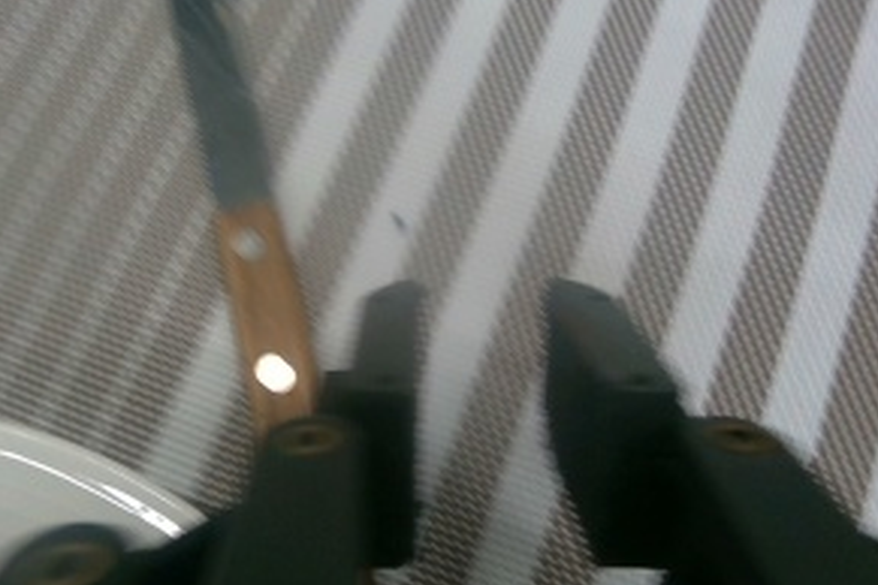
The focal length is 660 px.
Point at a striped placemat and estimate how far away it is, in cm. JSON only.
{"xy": [695, 122], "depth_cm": 14.6}
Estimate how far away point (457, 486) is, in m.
0.129
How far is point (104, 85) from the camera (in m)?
0.155
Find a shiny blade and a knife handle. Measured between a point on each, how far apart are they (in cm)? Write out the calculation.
Shiny blade: at (230, 137), depth ≈ 14.9 cm
Knife handle: at (264, 287), depth ≈ 13.2 cm
Gap in the image plane ≈ 3.7 cm
Depth gap = 14.9 - 13.2 = 1.7 cm
Total distance = √(gap in the image plane² + depth gap²) = √(3.7² + 1.7²) = 4.1 cm
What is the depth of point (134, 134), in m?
0.151
